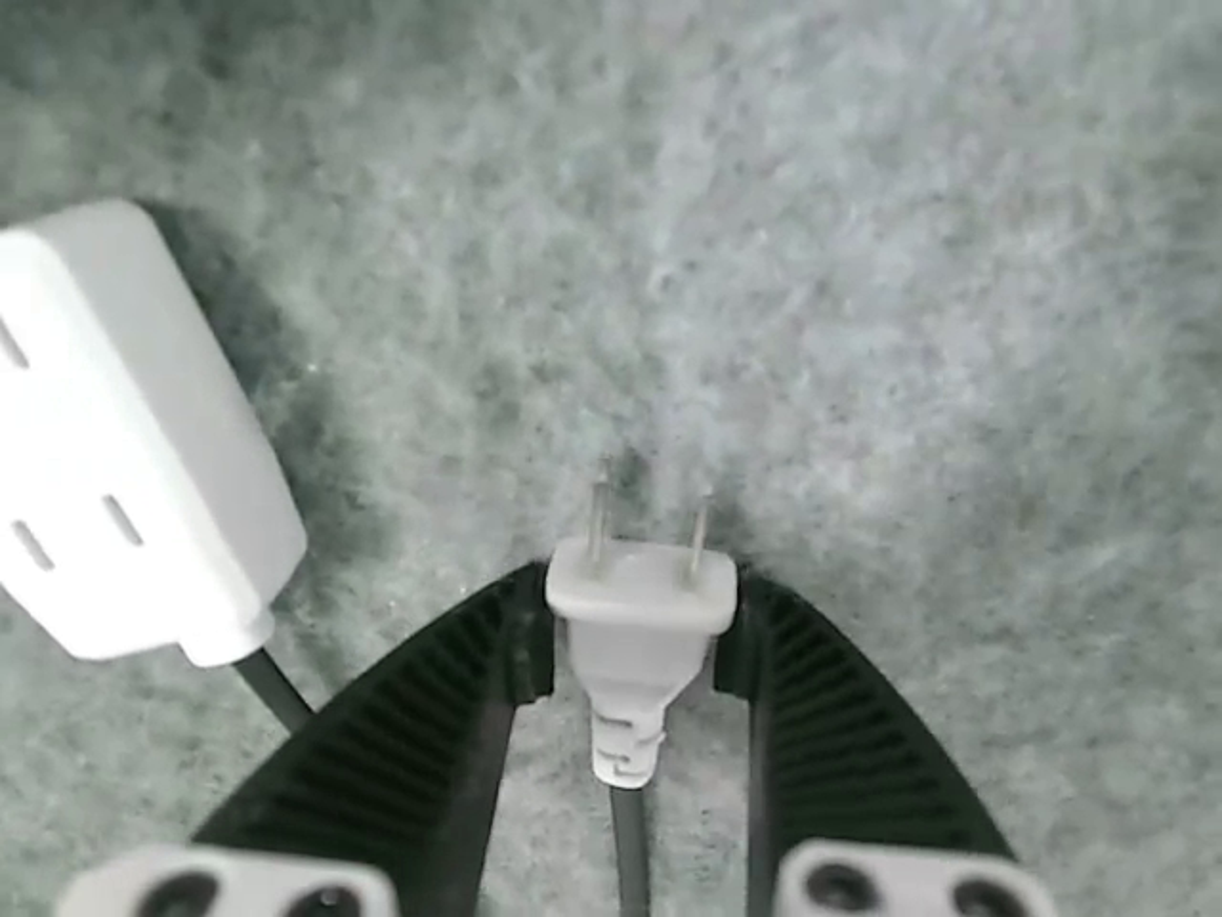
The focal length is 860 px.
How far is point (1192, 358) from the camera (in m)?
0.108
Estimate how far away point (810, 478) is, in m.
0.118
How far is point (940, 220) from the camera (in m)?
0.101
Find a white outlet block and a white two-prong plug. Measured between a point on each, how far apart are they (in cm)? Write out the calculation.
White outlet block: at (115, 459), depth ≈ 9.8 cm
White two-prong plug: at (640, 593), depth ≈ 11.4 cm
Gap across the image ≈ 6.2 cm
Depth gap = 11.4 - 9.8 = 1.6 cm
Total distance = √(gap across the image² + depth gap²) = √(6.2² + 1.6²) = 6.4 cm
